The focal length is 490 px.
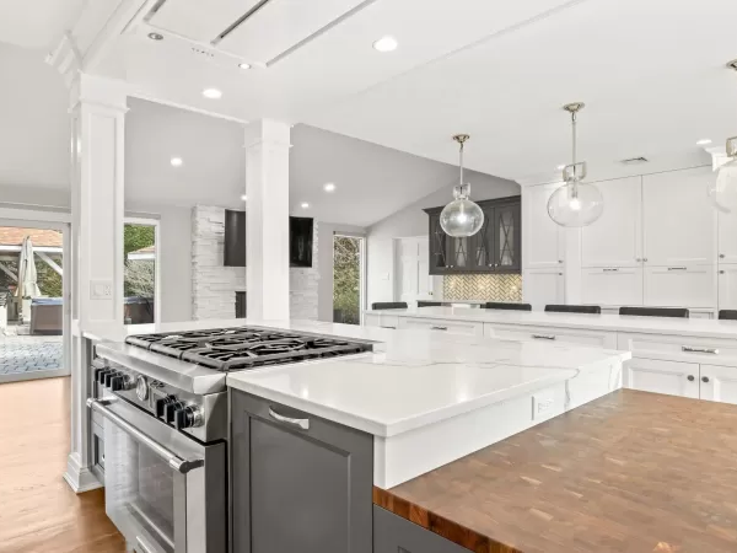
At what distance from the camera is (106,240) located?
270 cm

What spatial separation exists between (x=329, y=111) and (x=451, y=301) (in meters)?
4.52

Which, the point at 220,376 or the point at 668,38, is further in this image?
the point at 668,38

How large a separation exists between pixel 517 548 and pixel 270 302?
9.42ft

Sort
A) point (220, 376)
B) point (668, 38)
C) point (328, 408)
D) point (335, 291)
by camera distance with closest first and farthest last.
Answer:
point (328, 408), point (220, 376), point (668, 38), point (335, 291)

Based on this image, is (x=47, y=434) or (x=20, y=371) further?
(x=20, y=371)

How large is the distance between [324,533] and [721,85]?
11.9 ft

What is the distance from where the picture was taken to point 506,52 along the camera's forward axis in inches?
108

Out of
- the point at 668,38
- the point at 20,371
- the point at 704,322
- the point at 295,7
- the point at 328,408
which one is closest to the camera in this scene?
the point at 328,408

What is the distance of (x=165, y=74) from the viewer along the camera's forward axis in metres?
2.66

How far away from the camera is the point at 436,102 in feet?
11.7

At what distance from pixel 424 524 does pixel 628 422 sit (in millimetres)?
781

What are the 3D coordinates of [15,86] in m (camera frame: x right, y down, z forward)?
(-2.85, -1.53, 3.76)

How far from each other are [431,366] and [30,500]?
2.40 meters

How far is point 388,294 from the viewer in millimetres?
8606

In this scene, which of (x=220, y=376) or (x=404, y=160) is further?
(x=404, y=160)

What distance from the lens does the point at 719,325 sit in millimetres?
3096

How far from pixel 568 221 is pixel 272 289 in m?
2.05

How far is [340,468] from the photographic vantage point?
104 cm

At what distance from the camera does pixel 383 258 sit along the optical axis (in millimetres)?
8615

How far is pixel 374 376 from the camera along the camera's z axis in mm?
1395

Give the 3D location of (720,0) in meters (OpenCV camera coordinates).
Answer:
(1.53, -1.20, 2.26)

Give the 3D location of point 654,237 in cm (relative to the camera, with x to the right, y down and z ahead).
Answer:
(294, -40, 533)
